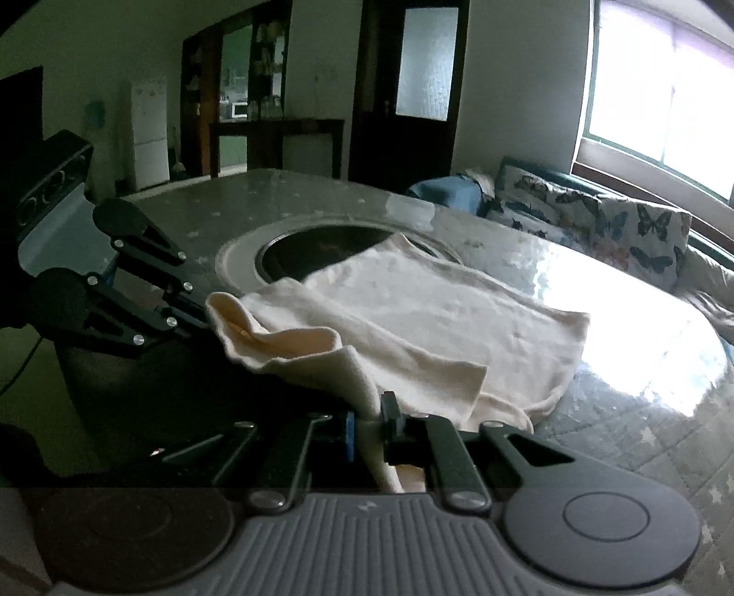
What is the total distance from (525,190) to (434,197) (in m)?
0.648

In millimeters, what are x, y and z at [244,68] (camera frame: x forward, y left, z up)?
(3892, 1850, 3790)

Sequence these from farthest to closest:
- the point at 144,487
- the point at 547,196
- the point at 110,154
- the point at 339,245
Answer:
the point at 110,154
the point at 547,196
the point at 339,245
the point at 144,487

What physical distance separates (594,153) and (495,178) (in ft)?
3.025

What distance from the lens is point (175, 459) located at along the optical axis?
69 millimetres

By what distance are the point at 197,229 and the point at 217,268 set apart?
16.2 cm

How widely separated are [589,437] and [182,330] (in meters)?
0.306

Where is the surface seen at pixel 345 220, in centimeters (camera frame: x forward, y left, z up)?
(55.8, 3.6, 16.5)

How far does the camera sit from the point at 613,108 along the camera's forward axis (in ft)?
5.665

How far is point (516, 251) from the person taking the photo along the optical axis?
0.515 m

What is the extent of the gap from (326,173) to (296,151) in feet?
1.327

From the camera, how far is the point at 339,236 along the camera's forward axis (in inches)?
19.65

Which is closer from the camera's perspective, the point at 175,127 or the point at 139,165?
the point at 139,165

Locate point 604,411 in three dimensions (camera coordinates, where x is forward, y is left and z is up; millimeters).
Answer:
(234, -204, -79)

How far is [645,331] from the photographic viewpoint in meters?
0.348

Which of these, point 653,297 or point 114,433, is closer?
point 114,433

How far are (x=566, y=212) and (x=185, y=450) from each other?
6.308 feet

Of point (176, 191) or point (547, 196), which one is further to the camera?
point (547, 196)

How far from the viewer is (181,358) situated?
25.1cm

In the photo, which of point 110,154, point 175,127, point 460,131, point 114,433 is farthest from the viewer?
point 175,127

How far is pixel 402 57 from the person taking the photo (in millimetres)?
2198

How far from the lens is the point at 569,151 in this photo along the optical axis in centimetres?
159.6

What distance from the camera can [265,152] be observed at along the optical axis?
9.756 ft
